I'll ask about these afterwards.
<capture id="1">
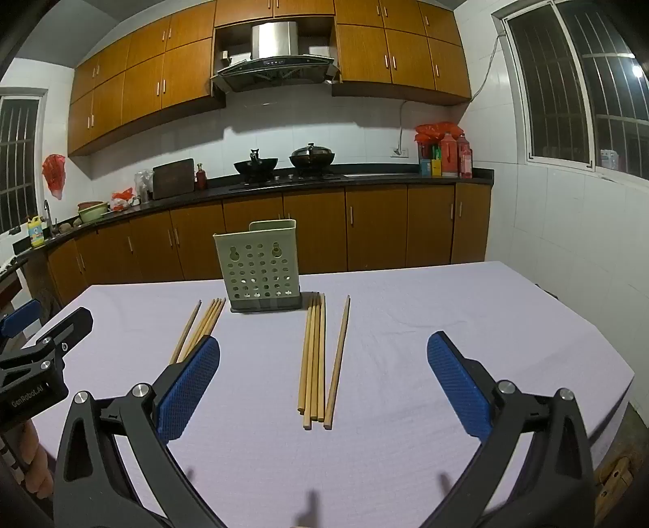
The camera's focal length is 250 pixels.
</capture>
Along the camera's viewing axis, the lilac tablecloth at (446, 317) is 37.3 centimetres out.
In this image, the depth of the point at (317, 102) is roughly 175.8 centimetres.
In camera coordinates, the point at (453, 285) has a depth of 47.2 centimetres.
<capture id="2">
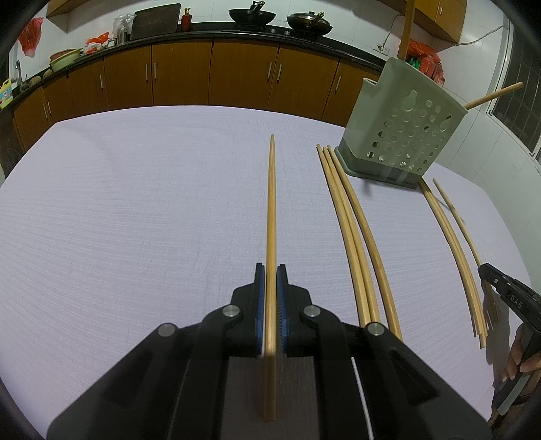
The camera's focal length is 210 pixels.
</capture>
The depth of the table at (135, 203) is 15.1 centimetres.
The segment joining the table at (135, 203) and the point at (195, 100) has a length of 125.7 centimetres.
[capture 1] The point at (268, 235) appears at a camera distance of 37.4 centimetres.
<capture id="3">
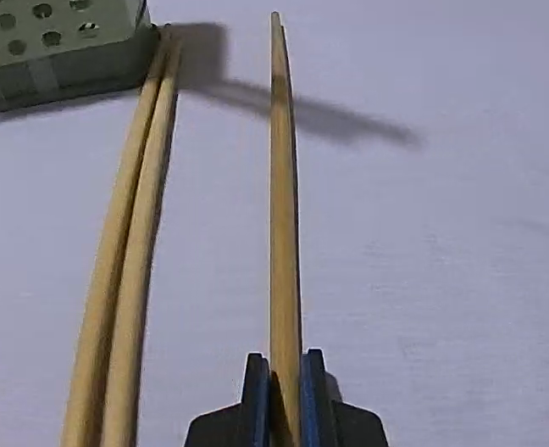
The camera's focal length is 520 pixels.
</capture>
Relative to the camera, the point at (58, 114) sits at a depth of 22.3 centimetres.
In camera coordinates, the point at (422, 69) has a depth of 22.3 centimetres.
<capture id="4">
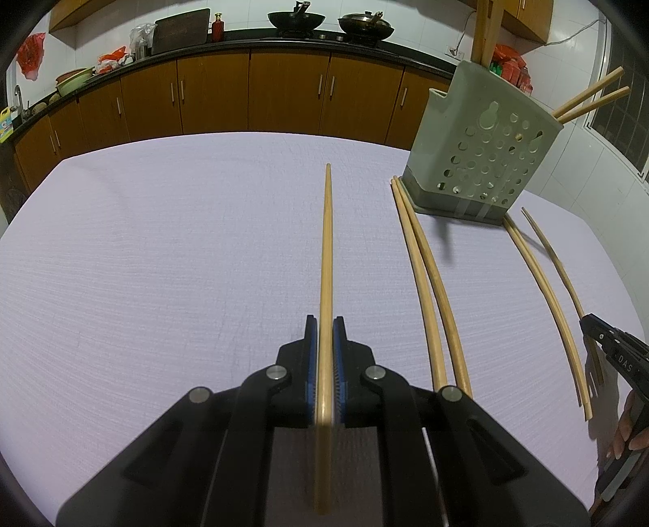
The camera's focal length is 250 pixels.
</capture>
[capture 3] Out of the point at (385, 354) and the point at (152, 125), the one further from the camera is the point at (152, 125).
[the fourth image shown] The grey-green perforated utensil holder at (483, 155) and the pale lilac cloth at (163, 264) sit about 26.4 centimetres from each other.
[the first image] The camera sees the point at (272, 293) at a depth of 41.8 centimetres.
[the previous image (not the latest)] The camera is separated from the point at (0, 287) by 15.9 centimetres.
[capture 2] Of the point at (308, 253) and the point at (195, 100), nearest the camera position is the point at (308, 253).
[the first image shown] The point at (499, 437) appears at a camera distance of 4.1 centimetres.
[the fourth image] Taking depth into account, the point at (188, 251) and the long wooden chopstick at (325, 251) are 9.6 centimetres apart.
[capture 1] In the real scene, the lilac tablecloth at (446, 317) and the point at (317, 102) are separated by 199.6 centimetres, point to point.
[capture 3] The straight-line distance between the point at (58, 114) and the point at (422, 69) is 16.7 centimetres.
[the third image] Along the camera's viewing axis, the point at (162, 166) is 19.0 centimetres out.
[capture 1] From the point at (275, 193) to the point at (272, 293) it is 115.3 centimetres.
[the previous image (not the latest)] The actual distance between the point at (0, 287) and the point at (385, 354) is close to 12.6 centimetres.
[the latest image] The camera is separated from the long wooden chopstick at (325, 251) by 16.3 centimetres.
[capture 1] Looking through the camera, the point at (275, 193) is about 144.9 centimetres away.
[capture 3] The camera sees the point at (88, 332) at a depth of 14.1 centimetres.
